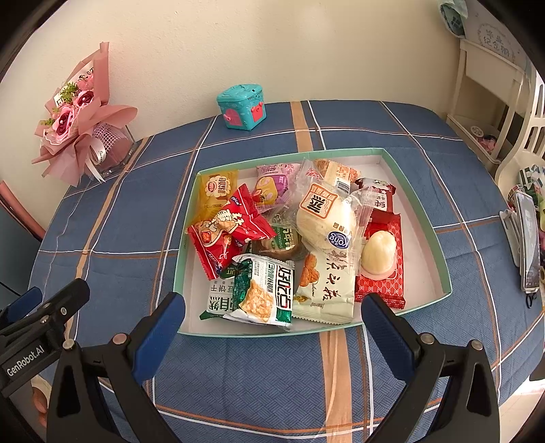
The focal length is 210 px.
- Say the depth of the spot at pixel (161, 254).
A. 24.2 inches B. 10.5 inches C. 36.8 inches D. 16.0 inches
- B.
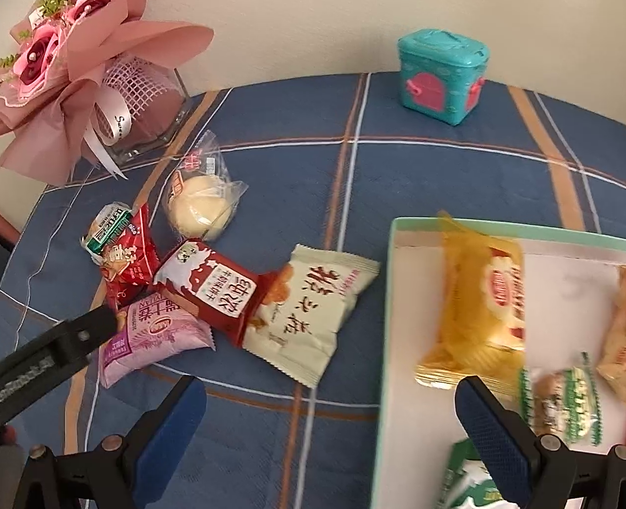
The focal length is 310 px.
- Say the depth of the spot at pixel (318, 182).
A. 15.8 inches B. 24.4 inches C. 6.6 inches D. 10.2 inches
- D.
